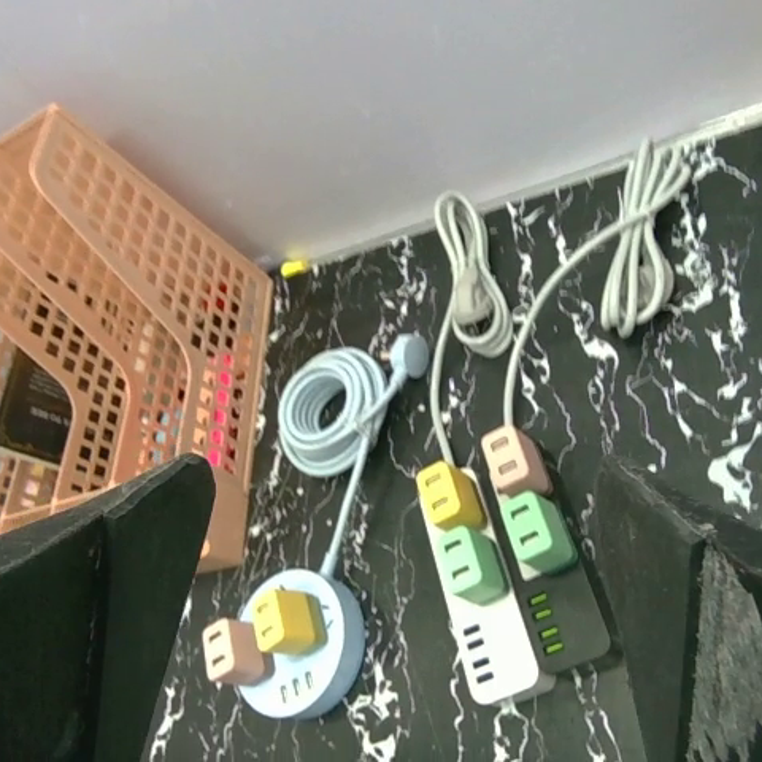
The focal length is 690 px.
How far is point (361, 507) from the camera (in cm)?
58.3
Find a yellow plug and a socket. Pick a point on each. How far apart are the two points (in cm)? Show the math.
Yellow plug: at (450, 500), depth: about 45.3 cm
Socket: at (305, 686), depth: about 50.1 cm
Gap across the image: about 17.8 cm
Depth gap = 50.1 - 45.3 = 4.8 cm
Distance = sqrt(gap across the image^2 + depth gap^2) = sqrt(17.8^2 + 4.8^2) = 18.4 cm
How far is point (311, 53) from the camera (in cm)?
54.2
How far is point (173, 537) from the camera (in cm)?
12.9
